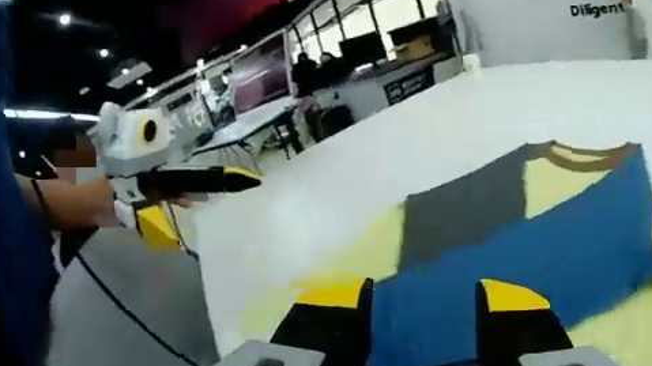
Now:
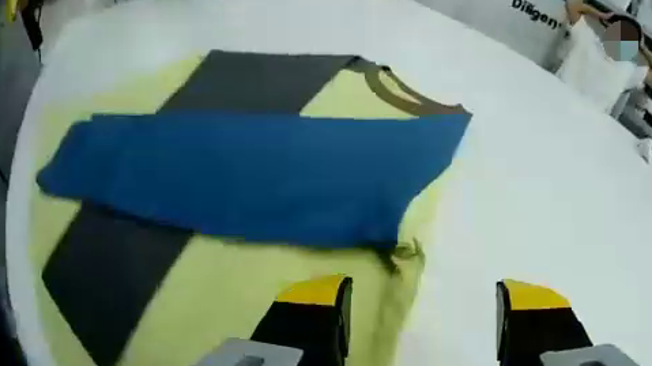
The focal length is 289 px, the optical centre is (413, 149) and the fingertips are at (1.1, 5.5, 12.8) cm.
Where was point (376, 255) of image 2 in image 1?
[651, 285]
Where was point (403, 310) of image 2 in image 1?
out of view
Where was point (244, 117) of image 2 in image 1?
[487, 240]
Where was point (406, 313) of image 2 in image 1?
out of view
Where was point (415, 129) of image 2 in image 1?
[616, 181]
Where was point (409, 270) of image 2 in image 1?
out of view
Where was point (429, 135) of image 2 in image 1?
[627, 179]
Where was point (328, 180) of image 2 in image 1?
[590, 253]
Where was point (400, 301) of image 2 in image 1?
out of view
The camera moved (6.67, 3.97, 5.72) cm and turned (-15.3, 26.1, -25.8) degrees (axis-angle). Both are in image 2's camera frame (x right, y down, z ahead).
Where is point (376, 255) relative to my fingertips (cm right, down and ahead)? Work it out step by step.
Same point in image 1: (651, 285)
Lens distortion: too large to triangulate
Depth ≈ 17.0 cm
Right of the camera ≈ -2.3 cm
Down from the camera ≈ 6.6 cm
From the fingertips = (right, down, depth) - fingertips = (-2.3, 6.6, 17.0) - (1.1, 5.5, 12.8) = (-3.4, 1.1, 4.2) cm
Between the fingers? no
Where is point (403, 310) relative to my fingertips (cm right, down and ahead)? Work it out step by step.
Same point in image 1: out of view, so can't triangulate
Depth ≈ 14.0 cm
Right of the camera ≈ -0.6 cm
Down from the camera ≈ 8.8 cm
From the fingertips = (right, down, depth) - fingertips = (-0.6, 8.8, 14.0) - (1.1, 5.5, 12.8) = (-1.7, 3.3, 1.2) cm
Between the fingers? no
